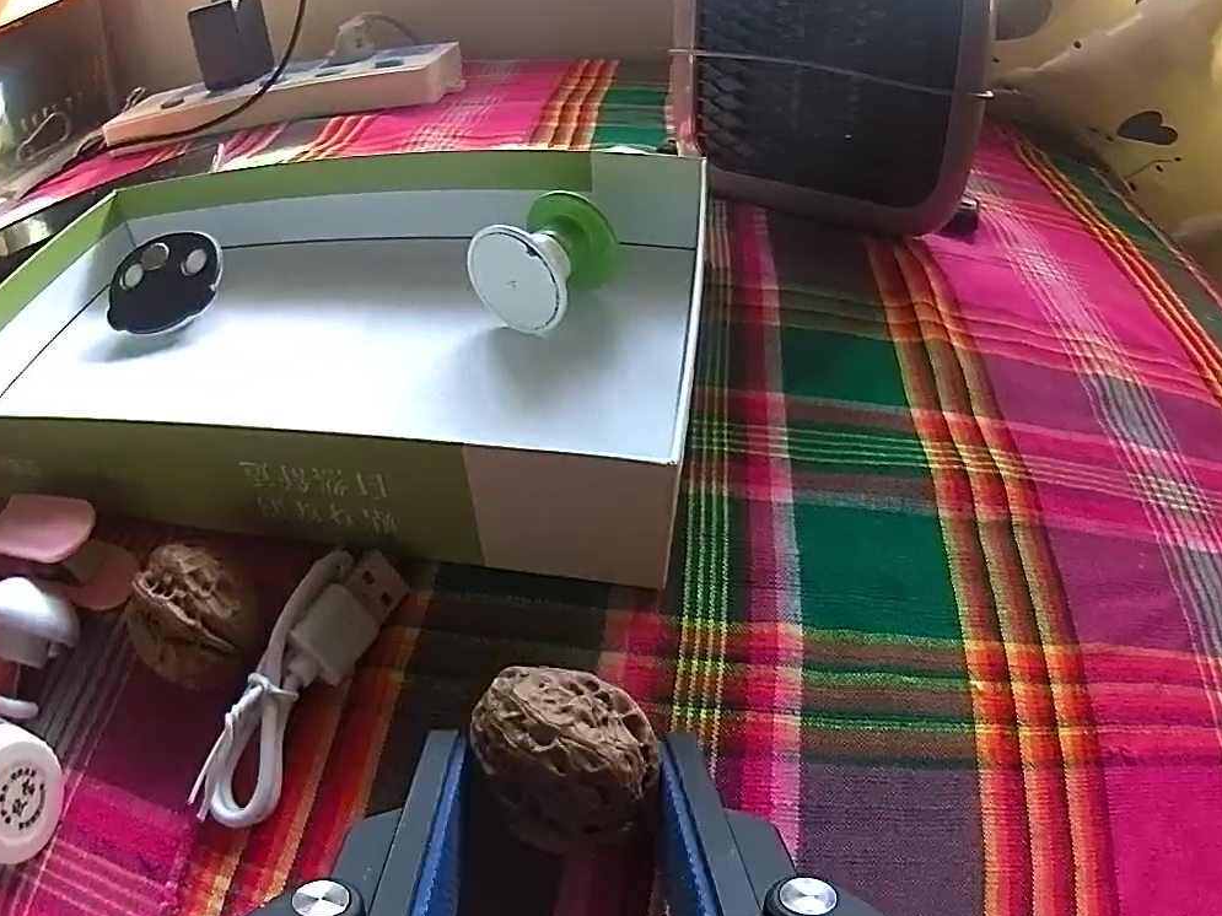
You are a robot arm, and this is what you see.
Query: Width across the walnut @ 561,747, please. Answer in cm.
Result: 2.6 centimeters
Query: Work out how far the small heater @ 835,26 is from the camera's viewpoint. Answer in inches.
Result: 7.7 inches
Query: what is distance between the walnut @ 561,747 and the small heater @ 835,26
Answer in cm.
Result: 24.7 centimeters
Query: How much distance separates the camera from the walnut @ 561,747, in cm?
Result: 10.8 centimeters
